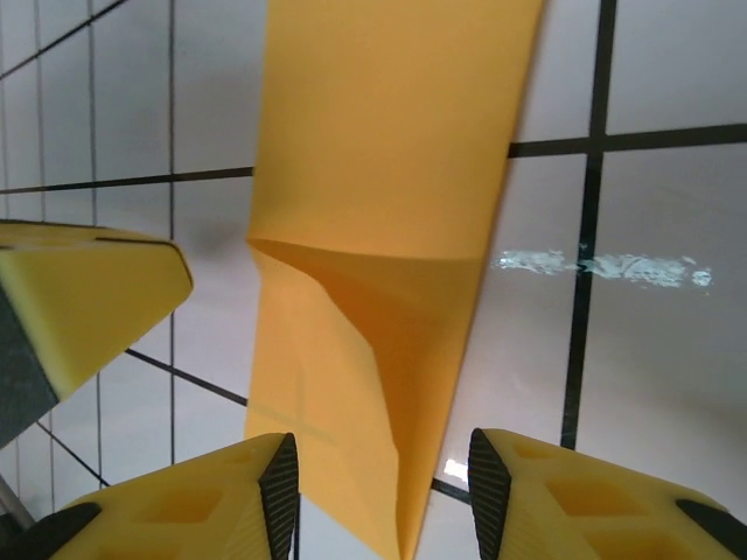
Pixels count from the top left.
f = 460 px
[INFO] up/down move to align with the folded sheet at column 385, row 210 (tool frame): up: 3 cm
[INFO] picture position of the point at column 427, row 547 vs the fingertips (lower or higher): lower
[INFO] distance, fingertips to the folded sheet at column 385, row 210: 8 cm
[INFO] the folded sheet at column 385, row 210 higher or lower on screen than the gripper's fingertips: higher
